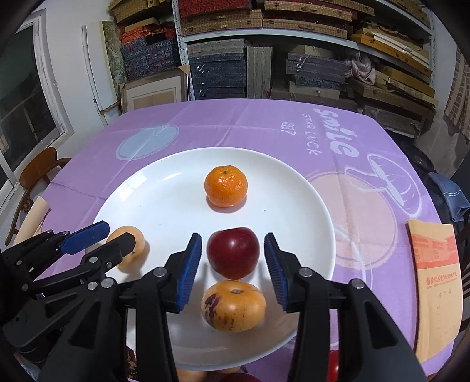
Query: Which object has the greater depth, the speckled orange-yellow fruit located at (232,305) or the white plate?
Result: the white plate
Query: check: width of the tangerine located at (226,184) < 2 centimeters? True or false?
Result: false
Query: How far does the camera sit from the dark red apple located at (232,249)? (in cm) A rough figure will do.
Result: 12 centimeters
